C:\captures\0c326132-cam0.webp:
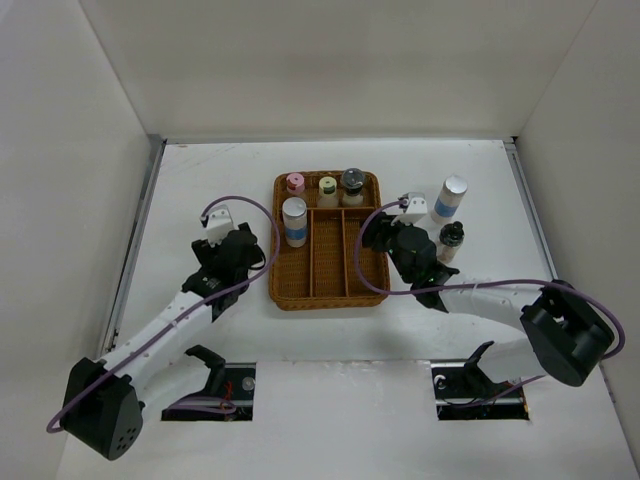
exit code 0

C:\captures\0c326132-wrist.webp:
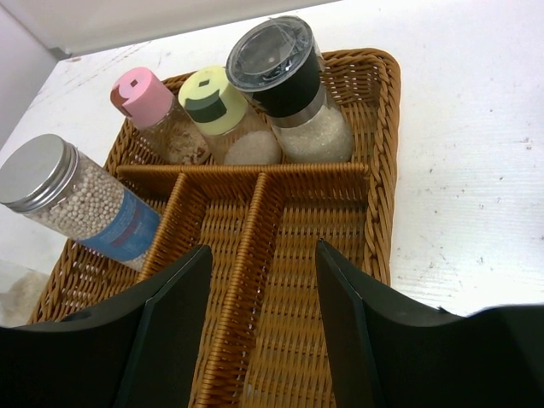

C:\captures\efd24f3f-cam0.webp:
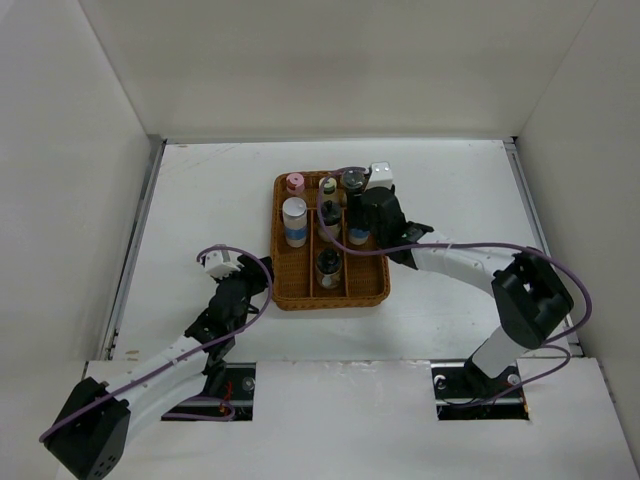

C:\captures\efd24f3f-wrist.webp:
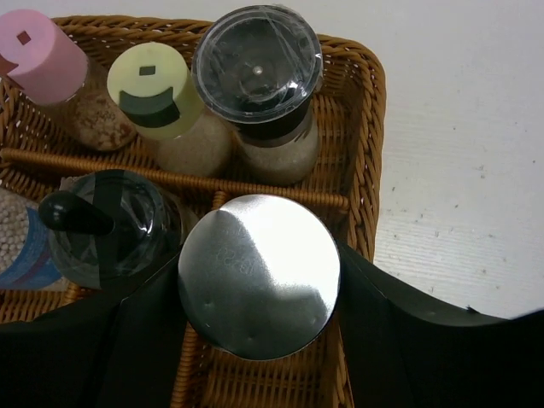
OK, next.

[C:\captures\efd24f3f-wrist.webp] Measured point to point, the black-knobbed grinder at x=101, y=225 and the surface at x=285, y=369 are seventeen centimetres apart.
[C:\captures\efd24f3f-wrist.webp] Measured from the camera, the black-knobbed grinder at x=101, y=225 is fifteen centimetres away.
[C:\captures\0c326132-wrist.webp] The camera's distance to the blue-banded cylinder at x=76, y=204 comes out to twenty-three centimetres.
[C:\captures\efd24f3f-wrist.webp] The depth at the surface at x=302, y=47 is sixteen centimetres.
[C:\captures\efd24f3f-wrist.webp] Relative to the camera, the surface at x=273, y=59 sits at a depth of sixteen centimetres.
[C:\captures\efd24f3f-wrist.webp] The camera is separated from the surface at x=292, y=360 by twenty-four centimetres.
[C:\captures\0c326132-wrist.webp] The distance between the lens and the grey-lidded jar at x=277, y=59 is twenty-one centimetres.
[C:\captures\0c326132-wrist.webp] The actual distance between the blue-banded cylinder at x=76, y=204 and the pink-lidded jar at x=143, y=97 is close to twelve centimetres.
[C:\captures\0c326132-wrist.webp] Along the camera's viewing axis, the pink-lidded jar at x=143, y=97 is thirty centimetres out.
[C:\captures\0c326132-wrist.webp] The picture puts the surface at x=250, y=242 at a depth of twenty-six centimetres.
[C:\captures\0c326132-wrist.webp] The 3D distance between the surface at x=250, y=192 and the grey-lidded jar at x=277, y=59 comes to thirteen centimetres.
